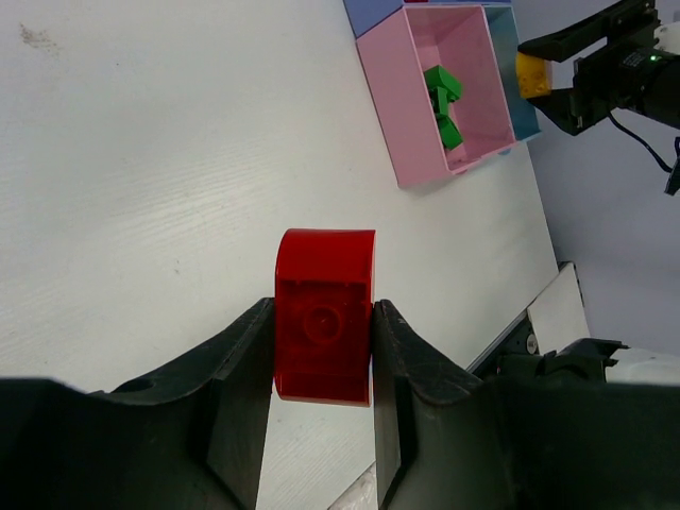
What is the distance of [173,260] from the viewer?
313 millimetres

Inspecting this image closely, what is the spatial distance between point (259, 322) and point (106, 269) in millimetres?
215

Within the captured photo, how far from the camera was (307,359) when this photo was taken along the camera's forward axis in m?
0.133

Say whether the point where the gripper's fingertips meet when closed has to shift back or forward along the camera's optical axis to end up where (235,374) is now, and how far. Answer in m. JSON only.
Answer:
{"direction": "back", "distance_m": 0.063}

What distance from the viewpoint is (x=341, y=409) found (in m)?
0.403

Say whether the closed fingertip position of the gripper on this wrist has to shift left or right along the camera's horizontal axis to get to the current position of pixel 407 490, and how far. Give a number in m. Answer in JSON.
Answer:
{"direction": "right", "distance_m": 0.018}

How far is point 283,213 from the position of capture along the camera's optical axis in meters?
0.375

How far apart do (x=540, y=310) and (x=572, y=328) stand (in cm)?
12.0

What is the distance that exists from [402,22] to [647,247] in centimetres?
54.3

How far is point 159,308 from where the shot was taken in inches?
11.99

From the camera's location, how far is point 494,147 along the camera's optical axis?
0.518 meters

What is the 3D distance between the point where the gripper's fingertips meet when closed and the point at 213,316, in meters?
0.204

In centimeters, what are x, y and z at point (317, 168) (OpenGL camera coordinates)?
(-1.8, 9.0, -40.2)

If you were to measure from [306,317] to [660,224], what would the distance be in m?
0.711

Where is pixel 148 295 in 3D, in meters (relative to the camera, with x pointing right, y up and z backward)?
(-0.136, -0.025, -0.300)

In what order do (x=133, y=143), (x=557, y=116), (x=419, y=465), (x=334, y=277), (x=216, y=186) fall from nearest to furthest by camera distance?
(x=419, y=465) < (x=334, y=277) < (x=133, y=143) < (x=216, y=186) < (x=557, y=116)

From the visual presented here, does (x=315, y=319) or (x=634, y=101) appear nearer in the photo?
(x=315, y=319)

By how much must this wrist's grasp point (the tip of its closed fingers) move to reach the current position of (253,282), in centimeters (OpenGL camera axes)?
(-6.4, 0.0, -20.3)

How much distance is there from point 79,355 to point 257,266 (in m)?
0.145

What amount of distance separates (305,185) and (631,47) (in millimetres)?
345

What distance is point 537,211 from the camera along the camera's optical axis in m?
0.674

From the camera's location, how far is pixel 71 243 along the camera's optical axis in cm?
27.2

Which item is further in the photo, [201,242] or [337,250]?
[201,242]

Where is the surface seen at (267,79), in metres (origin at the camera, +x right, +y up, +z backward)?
(-0.062, 0.164, -0.372)

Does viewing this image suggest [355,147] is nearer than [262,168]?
No

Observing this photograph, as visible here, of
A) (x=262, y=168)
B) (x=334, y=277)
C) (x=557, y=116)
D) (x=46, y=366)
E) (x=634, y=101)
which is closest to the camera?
(x=334, y=277)

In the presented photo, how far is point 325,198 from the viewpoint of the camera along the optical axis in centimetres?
40.5
